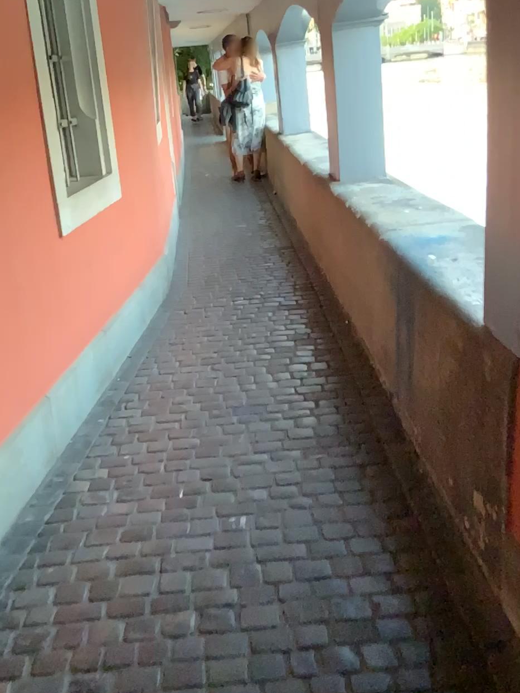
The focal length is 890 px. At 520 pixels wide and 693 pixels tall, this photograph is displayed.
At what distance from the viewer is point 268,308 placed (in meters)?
4.87

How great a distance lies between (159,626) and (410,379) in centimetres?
129

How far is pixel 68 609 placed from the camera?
2318mm

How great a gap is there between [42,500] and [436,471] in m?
1.29

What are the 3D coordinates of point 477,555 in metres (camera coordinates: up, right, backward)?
(-0.55, 0.57, -2.34)

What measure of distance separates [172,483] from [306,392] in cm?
90

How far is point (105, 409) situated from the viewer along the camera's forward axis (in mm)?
3707

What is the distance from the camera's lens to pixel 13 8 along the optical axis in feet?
10.0

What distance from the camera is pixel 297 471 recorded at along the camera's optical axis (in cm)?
300

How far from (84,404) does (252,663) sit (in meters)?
1.84

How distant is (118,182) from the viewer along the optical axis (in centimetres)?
436

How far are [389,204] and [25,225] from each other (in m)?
1.82

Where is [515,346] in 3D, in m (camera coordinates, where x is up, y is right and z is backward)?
(0.00, 0.59, -2.08)

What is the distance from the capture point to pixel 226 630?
218 centimetres

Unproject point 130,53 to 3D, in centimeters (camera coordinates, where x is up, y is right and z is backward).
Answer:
(158, -70, -479)

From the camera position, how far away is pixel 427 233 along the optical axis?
332 cm

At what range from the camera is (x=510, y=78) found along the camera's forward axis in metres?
1.89
